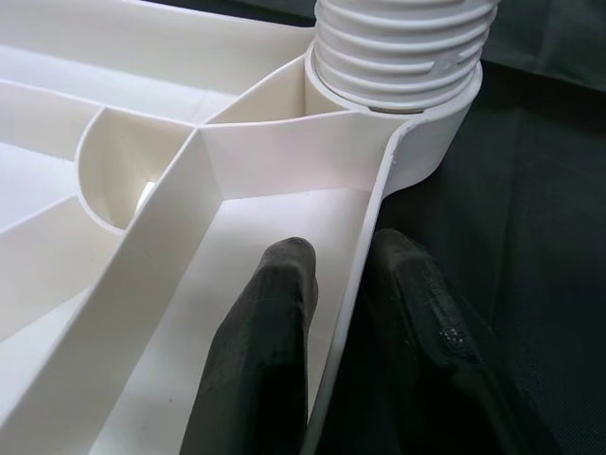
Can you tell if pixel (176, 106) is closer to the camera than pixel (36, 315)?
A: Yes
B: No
B

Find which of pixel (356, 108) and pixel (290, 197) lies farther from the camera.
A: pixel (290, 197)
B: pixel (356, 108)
A

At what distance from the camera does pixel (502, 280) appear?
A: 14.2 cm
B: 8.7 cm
A

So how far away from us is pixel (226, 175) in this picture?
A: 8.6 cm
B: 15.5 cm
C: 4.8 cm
B

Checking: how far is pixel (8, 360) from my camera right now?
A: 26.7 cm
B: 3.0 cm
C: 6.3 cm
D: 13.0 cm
D

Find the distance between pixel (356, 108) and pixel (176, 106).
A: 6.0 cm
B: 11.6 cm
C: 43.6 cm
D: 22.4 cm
B

